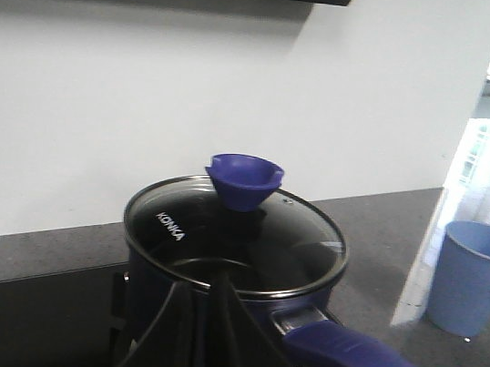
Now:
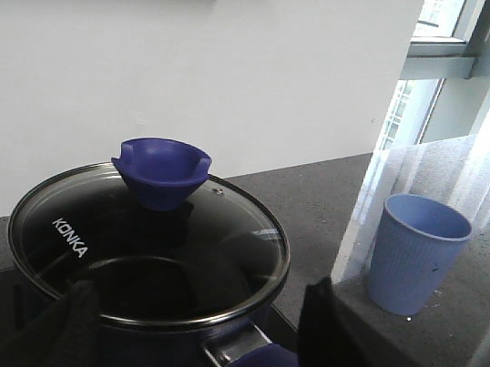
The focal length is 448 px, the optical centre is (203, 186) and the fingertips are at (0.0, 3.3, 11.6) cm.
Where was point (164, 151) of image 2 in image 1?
[245, 164]
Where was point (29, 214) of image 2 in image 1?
[138, 209]
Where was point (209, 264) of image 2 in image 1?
[277, 256]
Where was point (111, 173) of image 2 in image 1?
[200, 185]
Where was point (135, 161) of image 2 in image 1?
[223, 170]
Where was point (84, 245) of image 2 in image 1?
[181, 232]
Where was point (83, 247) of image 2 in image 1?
[180, 233]
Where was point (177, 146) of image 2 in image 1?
[256, 160]
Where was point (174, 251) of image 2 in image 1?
[249, 245]
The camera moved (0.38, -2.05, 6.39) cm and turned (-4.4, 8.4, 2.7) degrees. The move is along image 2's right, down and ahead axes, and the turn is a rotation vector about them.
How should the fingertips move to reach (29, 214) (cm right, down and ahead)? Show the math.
Same point in image 1: (138, 209)
Lens distortion: small
With the camera's turn undone = (138, 209) rotated by (4.4, -8.4, -2.7) degrees = (69, 179)
Shift in x = 69 - 29 = 40 px
Pixels from centre = 69 - 203 = -134 px
Depth = (focal length · move right - pixels from centre · move ahead) / shift = (448 · 0.38 - (-134) · 6.39) / 40 = (170.24 - (-856.26)) / 40 = 1026.5 / 40 = 25.7 cm
Right of the camera = (x - centre x) · depth / focal length = (29 - 203) · 25.7 / 448 = -10.0 cm
Down from the camera = (y - centre y) · depth / focal length = (214 - 186) · 25.7 / 448 = 1.6 cm
From the fingertips = (right, down, depth) - fingertips = (-10.0, 1.6, 25.7) - (0.0, 3.3, 11.6) = (-10.0, -1.7, 14.1) cm
Between the fingers? no
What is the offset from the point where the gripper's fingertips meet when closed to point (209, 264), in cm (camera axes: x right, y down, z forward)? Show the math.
Same point in image 1: (277, 256)
Lens distortion: small
With the camera's turn undone = (277, 256) rotated by (4.4, -8.4, -2.7) degrees = (213, 218)
Shift in y = 218 - 264 = -46 px
Pixels from centre = 218 - 186 = 32 px
Depth = (focal length · move down - pixels from centre · move ahead) / shift = (448 · (-2.05) - 32 · 6.39) / (-46) = (-918.4 - 204.48) / (-46) = -1122.88 / (-46) = 24.4 cm
Right of the camera = (x - centre x) · depth / focal length = (209 - 203) · 24.4 / 448 = 0.3 cm
Down from the camera = (y - centre y) · depth / focal length = (264 - 186) · 24.4 / 448 = 4.2 cm
From the fingertips = (right, down, depth) - fingertips = (0.3, 4.2, 24.4) - (0.0, 3.3, 11.6) = (0.3, 0.9, 12.8) cm
Between the fingers? no
